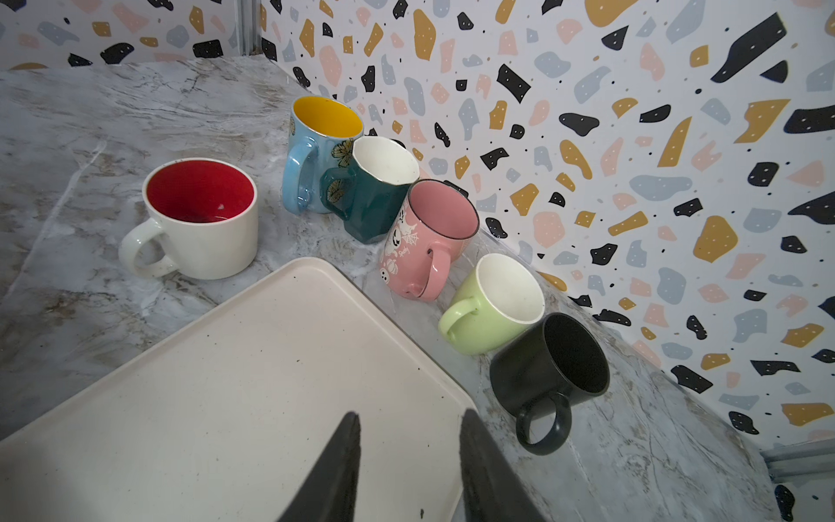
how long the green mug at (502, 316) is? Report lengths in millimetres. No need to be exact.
The real-world length of the green mug at (502, 316) comes to approximately 117 mm.
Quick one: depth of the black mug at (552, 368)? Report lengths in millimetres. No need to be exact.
The black mug at (552, 368) has a depth from the camera of 276 mm.
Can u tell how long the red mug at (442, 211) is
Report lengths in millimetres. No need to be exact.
The actual length of the red mug at (442, 211) is close to 136 mm.
